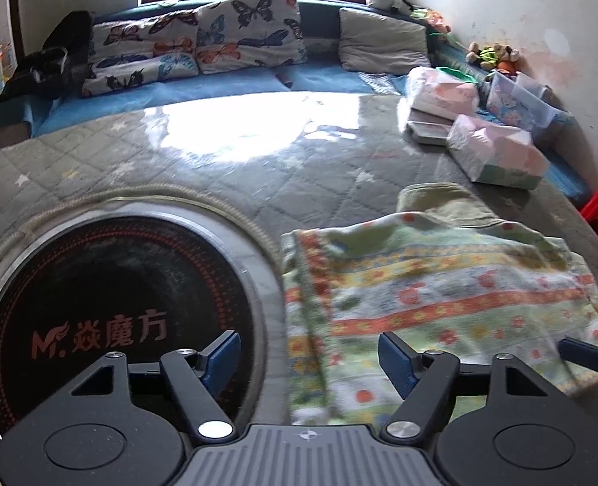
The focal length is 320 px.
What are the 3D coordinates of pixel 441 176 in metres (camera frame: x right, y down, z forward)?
(0.165, -0.079, 0.345)

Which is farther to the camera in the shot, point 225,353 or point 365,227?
point 365,227

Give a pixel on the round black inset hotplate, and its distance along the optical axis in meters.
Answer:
(113, 310), 0.197 meters

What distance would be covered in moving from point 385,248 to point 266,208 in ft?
0.352

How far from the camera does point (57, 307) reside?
0.191 m

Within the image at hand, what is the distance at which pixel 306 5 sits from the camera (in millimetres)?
1477

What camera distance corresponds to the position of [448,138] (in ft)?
1.276

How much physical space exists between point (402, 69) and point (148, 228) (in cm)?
182.4

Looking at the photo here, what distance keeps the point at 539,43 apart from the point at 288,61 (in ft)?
4.810

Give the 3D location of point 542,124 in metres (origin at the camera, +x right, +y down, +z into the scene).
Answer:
(1.179, -0.602, 1.162)

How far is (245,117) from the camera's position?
15.28 inches

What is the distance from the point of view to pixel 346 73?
1.528 meters

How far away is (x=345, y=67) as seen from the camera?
1600 mm

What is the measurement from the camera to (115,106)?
1086 mm

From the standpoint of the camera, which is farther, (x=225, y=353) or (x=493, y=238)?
(x=493, y=238)

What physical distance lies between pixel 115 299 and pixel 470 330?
24.6 cm

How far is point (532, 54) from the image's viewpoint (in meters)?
1.257

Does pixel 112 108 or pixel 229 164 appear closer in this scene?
pixel 229 164
